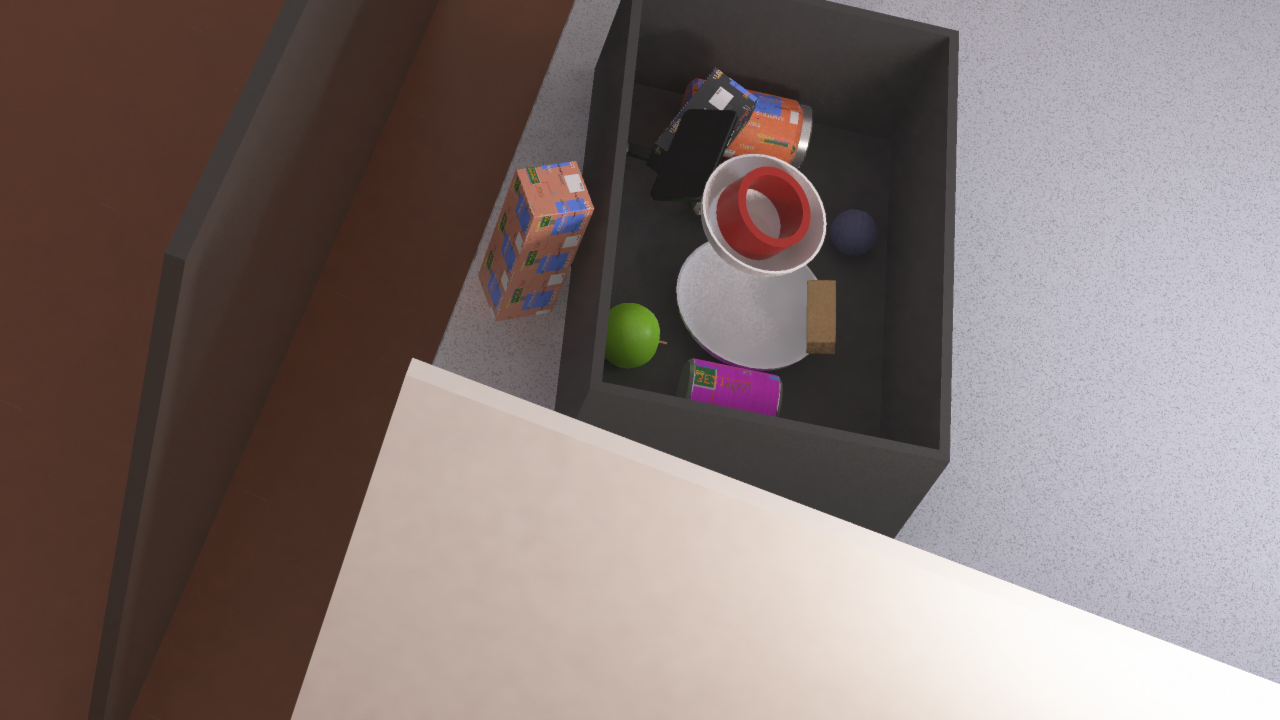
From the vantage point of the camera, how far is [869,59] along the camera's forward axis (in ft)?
10.31

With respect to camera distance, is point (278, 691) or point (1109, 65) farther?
point (278, 691)

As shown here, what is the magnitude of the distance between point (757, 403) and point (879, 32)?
0.49 metres

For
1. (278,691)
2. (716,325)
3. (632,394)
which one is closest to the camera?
(632,394)

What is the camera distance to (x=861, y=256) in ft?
10.39

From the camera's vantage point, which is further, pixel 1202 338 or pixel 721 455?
pixel 1202 338

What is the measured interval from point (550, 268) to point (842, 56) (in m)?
0.49

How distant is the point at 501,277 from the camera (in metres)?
2.94

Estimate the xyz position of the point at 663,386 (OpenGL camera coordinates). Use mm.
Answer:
(27, -31, -3001)

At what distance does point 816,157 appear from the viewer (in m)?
3.23

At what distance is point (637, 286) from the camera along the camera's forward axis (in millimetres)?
3063

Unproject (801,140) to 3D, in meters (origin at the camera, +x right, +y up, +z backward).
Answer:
(0.197, 0.267, -3.143)

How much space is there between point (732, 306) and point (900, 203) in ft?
0.85

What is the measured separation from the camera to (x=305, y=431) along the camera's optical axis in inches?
153.85

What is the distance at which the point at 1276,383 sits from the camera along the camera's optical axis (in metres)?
3.23

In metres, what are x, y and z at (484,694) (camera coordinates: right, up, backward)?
(-0.174, -0.375, -2.894)

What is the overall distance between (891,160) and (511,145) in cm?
115.8

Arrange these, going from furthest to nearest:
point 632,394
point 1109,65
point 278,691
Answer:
point 278,691 → point 1109,65 → point 632,394

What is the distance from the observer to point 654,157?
3.05 m

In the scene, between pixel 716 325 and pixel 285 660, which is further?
pixel 285 660

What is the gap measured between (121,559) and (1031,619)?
3.398ft

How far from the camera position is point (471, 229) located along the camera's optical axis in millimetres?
4169

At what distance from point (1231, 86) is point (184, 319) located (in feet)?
5.25
